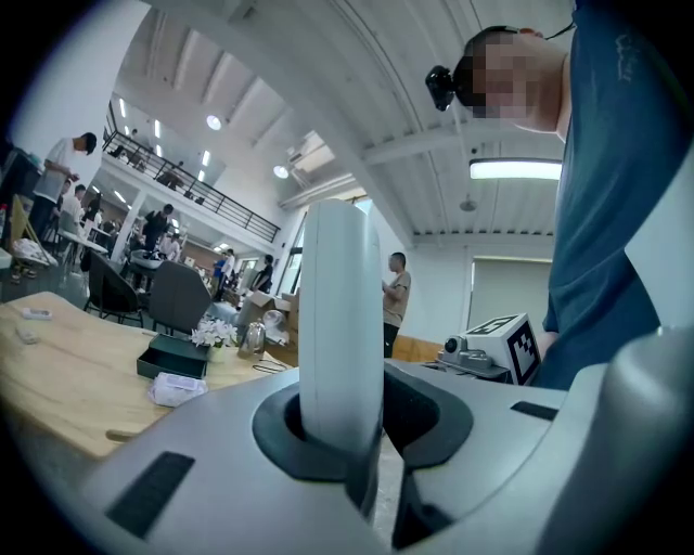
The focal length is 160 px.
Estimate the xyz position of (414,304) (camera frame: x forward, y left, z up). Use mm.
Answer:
(2682, -1089, -457)

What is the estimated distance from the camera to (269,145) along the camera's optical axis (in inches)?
154.82

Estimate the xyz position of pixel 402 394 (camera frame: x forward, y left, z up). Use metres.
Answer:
(0.074, -0.027, -0.062)

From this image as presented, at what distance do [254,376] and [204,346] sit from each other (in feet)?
0.90

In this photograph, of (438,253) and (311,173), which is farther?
(311,173)

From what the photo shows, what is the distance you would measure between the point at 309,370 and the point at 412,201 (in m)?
2.60

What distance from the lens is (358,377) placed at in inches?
2.75

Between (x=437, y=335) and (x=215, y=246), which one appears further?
(x=215, y=246)

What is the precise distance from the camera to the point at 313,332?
72 mm

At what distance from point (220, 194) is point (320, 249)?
645.9 cm

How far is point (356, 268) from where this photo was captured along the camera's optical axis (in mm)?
80

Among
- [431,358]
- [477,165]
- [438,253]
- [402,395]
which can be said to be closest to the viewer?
[402,395]

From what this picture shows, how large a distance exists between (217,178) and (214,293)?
3.71 m

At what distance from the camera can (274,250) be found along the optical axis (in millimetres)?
5544

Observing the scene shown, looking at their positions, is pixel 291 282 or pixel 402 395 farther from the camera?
pixel 291 282

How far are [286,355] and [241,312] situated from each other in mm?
1372

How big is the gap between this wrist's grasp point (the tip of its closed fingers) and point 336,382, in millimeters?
46

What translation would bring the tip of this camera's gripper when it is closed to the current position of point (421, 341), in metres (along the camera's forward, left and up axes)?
(2.310, -1.119, -0.987)

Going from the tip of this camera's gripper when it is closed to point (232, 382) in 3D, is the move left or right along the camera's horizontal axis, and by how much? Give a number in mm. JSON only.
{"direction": "left", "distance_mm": 501}

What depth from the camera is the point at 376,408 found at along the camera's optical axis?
0.07 meters

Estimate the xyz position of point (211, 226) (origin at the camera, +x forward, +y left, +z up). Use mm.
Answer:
(4129, 4367, 1619)

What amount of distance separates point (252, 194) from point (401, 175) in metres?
5.34

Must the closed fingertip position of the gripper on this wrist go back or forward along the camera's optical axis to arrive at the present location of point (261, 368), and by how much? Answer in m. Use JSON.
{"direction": "forward", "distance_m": 0.650}

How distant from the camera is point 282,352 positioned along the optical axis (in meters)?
2.14

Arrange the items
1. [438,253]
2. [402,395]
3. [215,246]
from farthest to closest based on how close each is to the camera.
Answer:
[215,246]
[438,253]
[402,395]

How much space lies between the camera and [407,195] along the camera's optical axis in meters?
2.13

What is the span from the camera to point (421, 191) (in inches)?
76.99
